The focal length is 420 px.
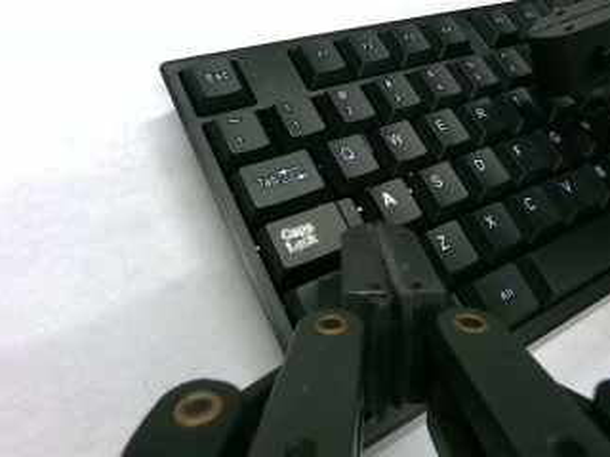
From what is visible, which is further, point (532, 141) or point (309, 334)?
point (532, 141)

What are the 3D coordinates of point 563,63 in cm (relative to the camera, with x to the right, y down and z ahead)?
(8.5, -5.4, 12.8)

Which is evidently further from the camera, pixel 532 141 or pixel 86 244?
pixel 532 141

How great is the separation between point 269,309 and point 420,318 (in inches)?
1.77

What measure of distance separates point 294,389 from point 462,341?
2.6 centimetres

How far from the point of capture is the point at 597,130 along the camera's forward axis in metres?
0.151

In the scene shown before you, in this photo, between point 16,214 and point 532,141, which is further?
point 532,141

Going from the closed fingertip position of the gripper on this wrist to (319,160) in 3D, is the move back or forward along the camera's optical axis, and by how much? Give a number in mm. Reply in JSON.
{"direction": "forward", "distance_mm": 20}

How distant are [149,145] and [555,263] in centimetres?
13.9

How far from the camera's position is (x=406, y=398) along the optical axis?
7.5cm

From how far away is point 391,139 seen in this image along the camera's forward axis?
133 millimetres

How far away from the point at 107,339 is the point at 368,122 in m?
0.101

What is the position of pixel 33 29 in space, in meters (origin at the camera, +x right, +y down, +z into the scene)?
(-0.098, -0.073, 0.159)

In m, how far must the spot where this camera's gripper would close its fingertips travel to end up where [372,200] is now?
0.019

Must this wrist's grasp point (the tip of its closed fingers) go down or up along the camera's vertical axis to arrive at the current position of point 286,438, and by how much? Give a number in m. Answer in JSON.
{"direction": "down", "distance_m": 0.017}

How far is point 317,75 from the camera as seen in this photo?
140 millimetres

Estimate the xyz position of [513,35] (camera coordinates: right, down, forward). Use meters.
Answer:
(0.089, -0.083, 0.169)

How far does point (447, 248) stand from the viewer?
119mm

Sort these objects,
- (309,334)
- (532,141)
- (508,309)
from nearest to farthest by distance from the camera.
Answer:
(309,334) → (508,309) → (532,141)

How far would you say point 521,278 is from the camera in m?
0.120

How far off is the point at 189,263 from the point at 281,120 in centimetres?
5.2

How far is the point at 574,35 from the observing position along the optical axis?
0.398ft

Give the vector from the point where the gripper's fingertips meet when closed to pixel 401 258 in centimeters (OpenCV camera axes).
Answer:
(0.0, -0.2, -3.0)

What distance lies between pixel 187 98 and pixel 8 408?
95 mm

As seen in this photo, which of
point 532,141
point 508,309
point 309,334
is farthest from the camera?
point 532,141

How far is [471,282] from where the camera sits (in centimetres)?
11.8

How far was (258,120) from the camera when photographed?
12.9 centimetres
